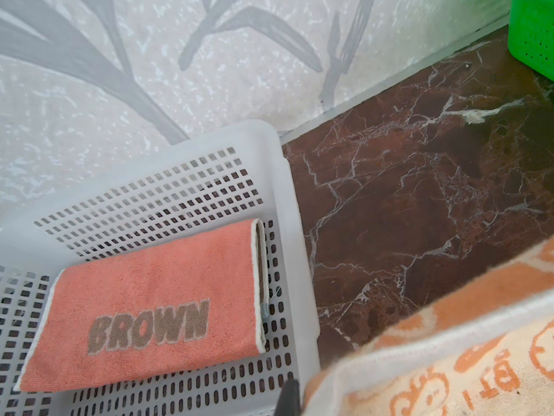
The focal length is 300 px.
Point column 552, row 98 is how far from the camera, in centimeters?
31
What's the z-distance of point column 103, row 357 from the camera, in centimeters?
33
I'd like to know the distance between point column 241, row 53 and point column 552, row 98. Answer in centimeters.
35
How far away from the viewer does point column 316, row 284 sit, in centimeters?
31
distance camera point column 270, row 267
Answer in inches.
13
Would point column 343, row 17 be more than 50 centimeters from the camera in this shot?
no
